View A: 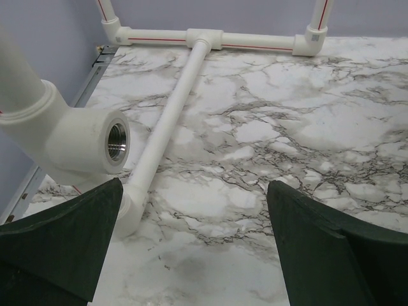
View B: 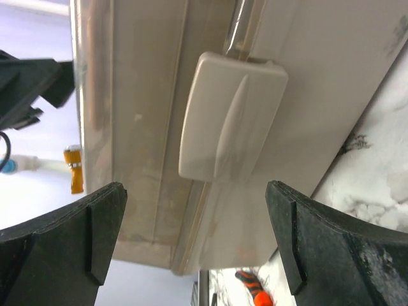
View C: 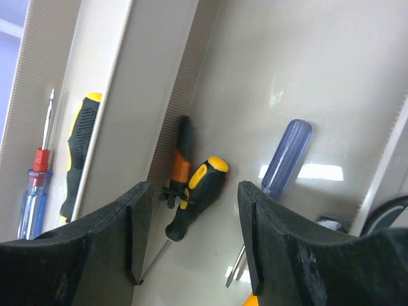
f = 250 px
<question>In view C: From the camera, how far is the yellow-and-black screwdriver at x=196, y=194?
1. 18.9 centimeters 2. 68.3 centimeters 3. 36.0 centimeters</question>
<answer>1. 18.9 centimeters</answer>
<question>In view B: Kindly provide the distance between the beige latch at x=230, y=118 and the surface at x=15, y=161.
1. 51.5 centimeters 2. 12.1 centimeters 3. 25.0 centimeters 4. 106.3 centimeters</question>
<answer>1. 51.5 centimeters</answer>
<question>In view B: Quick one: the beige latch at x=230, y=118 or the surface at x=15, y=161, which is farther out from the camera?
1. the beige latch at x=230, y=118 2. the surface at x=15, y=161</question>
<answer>2. the surface at x=15, y=161</answer>
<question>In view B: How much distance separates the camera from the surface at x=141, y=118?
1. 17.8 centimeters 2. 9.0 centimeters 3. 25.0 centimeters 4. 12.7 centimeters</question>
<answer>1. 17.8 centimeters</answer>
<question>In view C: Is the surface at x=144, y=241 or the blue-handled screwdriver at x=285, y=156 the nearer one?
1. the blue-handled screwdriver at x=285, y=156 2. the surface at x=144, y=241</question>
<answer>2. the surface at x=144, y=241</answer>
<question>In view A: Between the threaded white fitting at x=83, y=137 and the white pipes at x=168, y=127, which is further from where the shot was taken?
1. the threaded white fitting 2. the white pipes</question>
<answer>2. the white pipes</answer>
